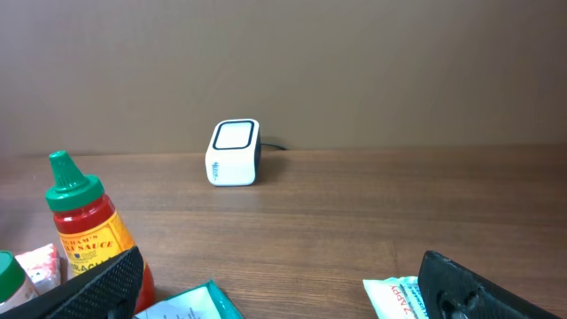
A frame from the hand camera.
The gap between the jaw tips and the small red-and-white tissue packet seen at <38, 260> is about 40.1 cm.
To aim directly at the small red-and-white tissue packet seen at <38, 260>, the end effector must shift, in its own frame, down.
